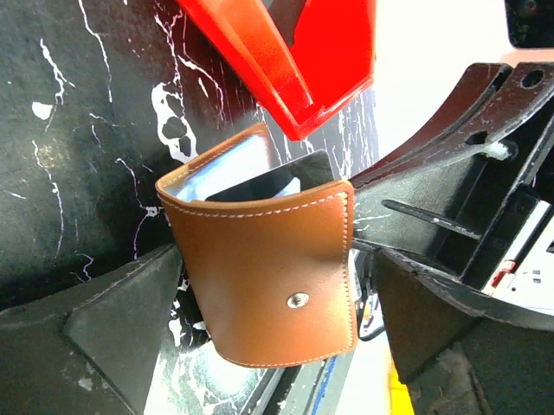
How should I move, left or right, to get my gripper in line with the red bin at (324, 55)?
Right.

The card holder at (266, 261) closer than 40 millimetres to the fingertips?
Yes.

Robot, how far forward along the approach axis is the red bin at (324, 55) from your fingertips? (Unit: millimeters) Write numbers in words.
One hundred fifty-three millimetres.

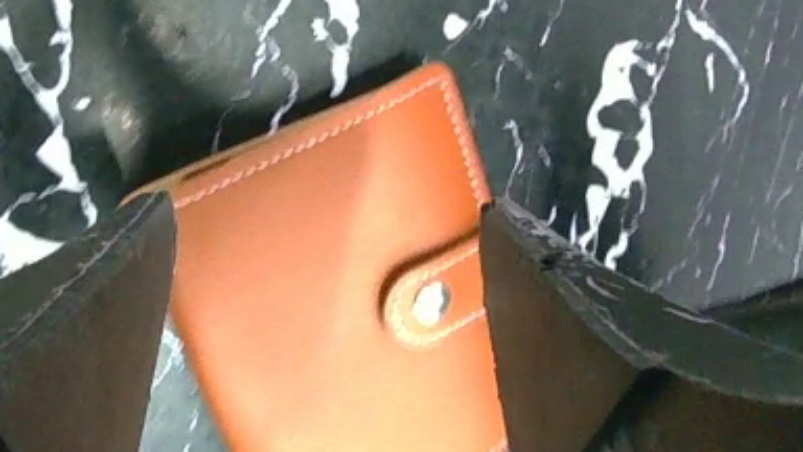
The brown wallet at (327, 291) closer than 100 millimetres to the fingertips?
Yes.

